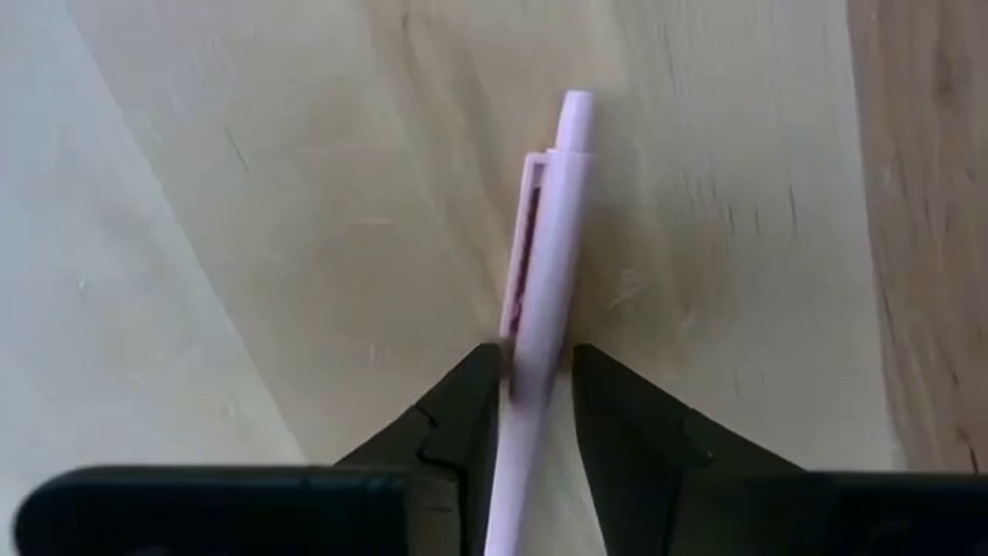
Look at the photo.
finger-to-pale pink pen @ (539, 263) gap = 3 cm
